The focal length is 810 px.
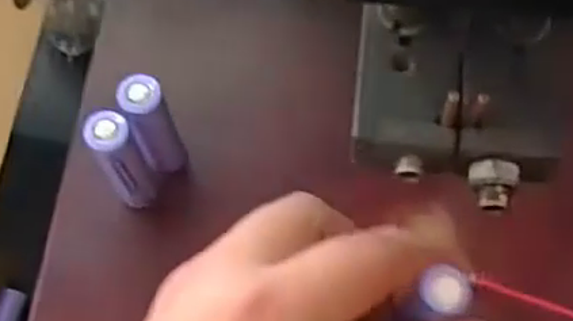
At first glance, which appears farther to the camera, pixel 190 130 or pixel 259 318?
pixel 190 130

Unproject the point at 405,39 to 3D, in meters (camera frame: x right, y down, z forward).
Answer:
(0.034, -0.034, 0.231)

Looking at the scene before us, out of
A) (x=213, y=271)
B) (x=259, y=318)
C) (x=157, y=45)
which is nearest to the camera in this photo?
(x=259, y=318)

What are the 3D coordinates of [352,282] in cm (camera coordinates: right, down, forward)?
(1.8, 3.3, 21.7)

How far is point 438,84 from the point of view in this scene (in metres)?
0.227

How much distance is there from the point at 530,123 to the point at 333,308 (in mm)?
74

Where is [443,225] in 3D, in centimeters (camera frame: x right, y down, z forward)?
(5.8, 2.4, 29.6)

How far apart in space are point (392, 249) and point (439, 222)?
75 mm

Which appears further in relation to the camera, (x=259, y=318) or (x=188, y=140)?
(x=188, y=140)

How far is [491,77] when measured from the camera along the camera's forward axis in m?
0.227

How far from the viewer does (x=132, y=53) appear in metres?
0.346

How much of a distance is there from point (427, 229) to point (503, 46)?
8.7 centimetres

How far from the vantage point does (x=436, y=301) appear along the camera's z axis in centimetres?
23.2

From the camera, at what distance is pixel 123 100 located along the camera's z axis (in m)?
0.267

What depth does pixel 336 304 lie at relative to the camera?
0.213 m

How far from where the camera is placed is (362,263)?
0.723 feet

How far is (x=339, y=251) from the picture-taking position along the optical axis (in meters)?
0.221

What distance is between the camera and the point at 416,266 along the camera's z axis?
0.755ft

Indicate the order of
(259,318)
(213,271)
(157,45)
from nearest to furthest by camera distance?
(259,318) → (213,271) → (157,45)

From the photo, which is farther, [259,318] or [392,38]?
[392,38]

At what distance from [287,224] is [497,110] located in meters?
0.070
